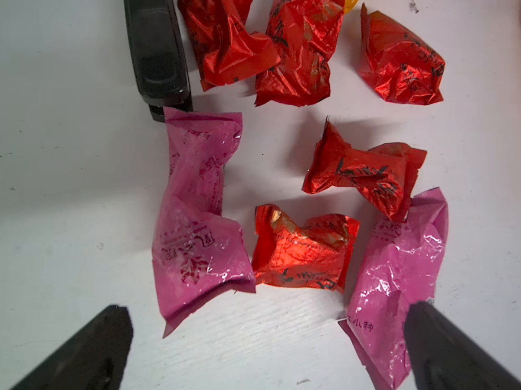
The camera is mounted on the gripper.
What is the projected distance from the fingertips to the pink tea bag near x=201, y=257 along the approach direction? 0.048 m.
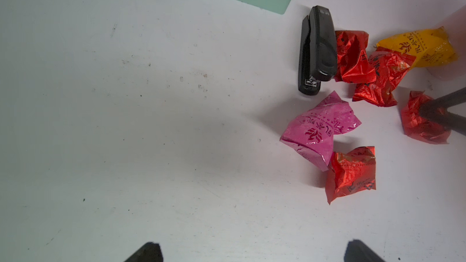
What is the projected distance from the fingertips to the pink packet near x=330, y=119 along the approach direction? 0.120 m.
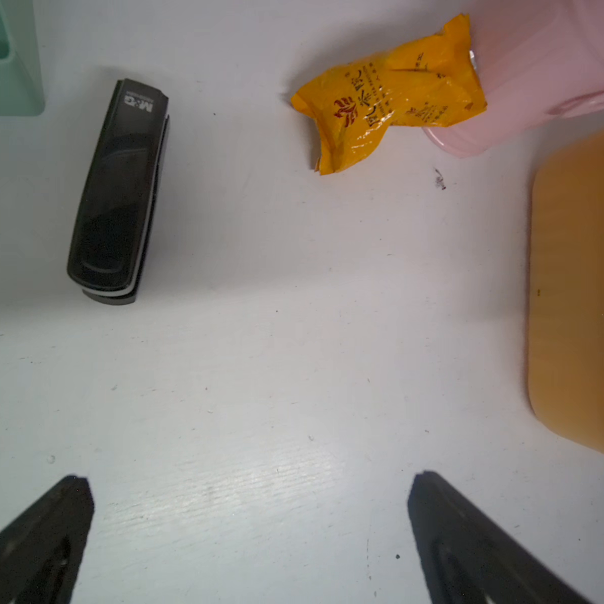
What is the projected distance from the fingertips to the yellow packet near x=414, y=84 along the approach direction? 0.162 m.
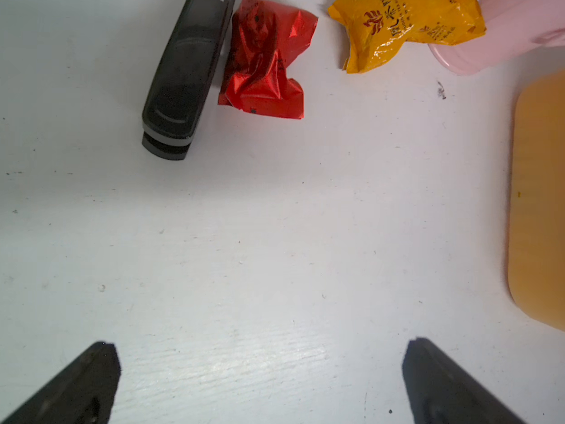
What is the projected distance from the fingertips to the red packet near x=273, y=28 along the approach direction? 0.143 m.
